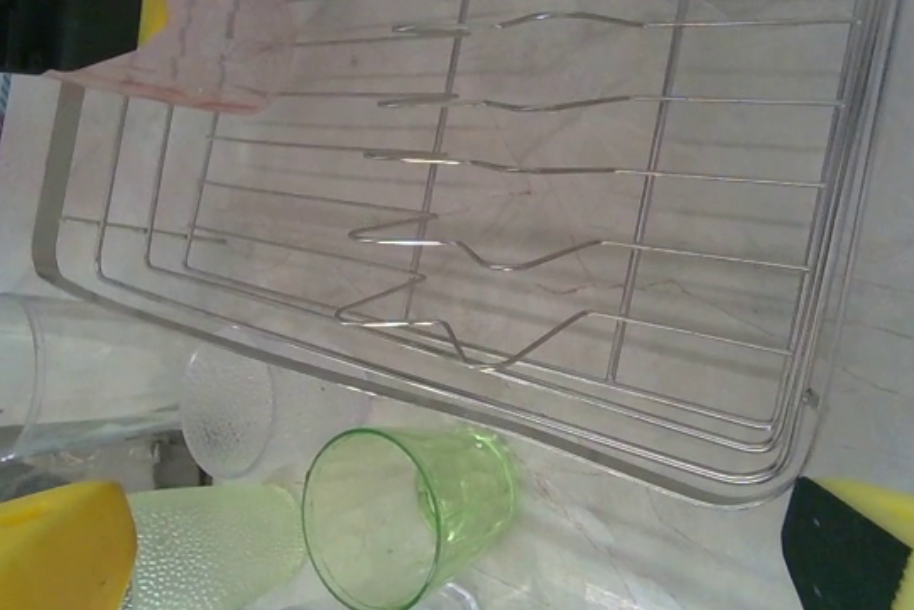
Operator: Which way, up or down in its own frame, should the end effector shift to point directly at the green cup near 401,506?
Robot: The gripper should go down.
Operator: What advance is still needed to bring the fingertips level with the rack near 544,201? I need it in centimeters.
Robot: Around 23.5cm to go.
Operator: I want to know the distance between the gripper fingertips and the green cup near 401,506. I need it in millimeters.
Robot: 262mm.
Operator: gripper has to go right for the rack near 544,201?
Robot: yes
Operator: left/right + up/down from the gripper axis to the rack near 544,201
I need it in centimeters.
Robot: Move the gripper 4.4cm to the right and 4.3cm down.
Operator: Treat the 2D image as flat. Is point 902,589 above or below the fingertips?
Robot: In the 2D image, point 902,589 is below the fingertips.
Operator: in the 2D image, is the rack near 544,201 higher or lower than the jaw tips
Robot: In the 2D image, the rack near 544,201 appears higher than the jaw tips.
